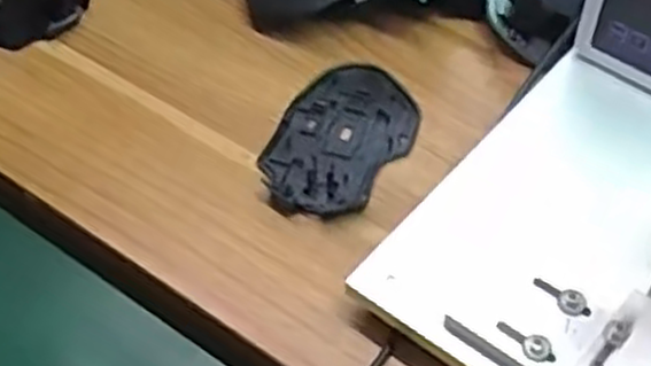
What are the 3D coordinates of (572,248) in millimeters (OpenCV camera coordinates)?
(119, 32, 421)

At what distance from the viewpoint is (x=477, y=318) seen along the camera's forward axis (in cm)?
38.9

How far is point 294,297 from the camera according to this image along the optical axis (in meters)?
0.433

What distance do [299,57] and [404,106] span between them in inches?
3.05

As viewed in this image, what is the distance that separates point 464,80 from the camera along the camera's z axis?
535 millimetres

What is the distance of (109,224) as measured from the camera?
0.450m

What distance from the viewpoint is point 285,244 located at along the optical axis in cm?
45.4

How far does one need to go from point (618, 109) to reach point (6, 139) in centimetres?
34.3

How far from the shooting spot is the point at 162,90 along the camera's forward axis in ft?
1.731

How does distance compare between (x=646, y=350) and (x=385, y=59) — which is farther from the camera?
(x=385, y=59)

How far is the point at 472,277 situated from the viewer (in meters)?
0.407

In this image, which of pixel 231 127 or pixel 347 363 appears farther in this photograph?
pixel 231 127

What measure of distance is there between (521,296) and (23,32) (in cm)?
35.8

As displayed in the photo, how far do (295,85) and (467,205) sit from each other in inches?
5.73

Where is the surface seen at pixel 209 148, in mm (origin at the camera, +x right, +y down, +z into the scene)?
(-64, -19, 494)

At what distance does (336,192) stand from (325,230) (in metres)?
0.023

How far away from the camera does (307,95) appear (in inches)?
20.65

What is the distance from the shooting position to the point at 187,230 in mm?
452

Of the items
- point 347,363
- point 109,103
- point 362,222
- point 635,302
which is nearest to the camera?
point 635,302

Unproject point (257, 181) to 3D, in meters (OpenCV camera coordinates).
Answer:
(-0.037, -0.001, 0.482)

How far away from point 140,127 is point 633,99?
27.7 centimetres

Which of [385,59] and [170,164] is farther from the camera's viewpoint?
[385,59]

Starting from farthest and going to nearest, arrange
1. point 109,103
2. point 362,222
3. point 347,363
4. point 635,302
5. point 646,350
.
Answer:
point 109,103
point 362,222
point 347,363
point 635,302
point 646,350
